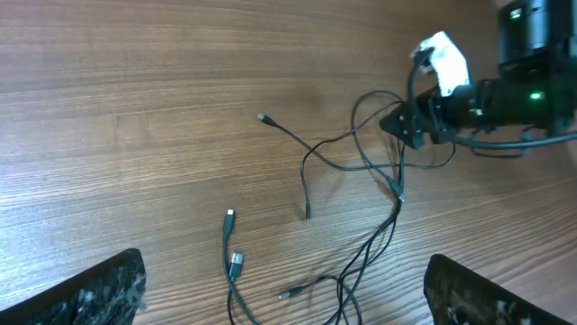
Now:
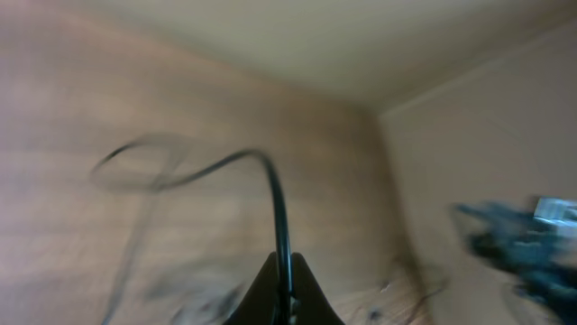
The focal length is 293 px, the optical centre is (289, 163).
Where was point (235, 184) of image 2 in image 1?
[340, 97]
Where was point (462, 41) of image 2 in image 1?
out of view
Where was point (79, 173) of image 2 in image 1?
[206, 100]
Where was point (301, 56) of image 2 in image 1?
out of view
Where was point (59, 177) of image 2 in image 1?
[192, 104]
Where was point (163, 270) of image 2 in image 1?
[291, 176]
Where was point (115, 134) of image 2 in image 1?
[226, 64]
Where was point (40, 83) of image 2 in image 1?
[161, 31]
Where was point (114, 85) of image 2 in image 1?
[214, 22]
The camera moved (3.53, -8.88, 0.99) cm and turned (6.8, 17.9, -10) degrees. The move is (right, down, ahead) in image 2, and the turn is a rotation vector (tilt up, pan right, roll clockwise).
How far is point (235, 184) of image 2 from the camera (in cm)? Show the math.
Match in image 1: (340, 97)
Lens distortion: small
With the camera's turn undone = (340, 97) rotated by (-6.8, -17.9, 10) degrees = (255, 135)
Parallax in y = 135 − 184 = -49 px
Pixels from centre = 135 − 163 = -28 px
Depth = (focal length × move down − pixels from centre × move ahead) ÷ parallax = (293 × (-8.88) − (-28) × 0.99) ÷ (-49) = (-2601.84 − (-27.72)) ÷ (-49) = -2574.12 ÷ (-49) = 52.5 cm
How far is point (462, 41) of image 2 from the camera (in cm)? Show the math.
Match in image 1: out of view, so can't triangulate
Depth by eye ≈ 69.0 cm
